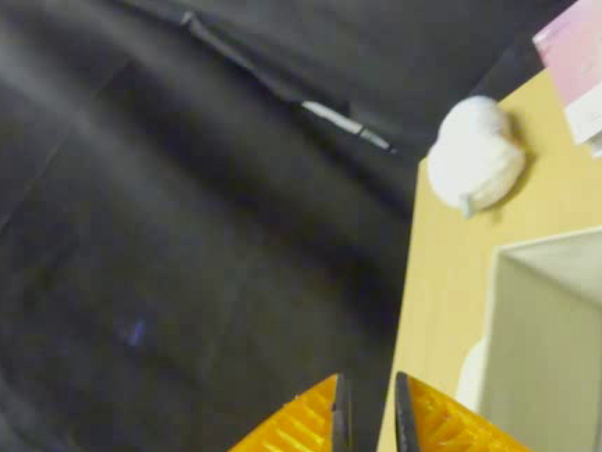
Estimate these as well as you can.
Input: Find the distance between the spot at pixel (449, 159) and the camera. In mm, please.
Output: 554
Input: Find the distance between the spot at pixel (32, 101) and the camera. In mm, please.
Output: 655
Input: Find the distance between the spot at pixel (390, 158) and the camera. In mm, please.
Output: 929
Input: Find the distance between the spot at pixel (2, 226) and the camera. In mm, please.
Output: 577
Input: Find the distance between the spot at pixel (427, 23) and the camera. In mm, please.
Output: 717
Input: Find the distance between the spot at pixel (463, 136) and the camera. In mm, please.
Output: 542
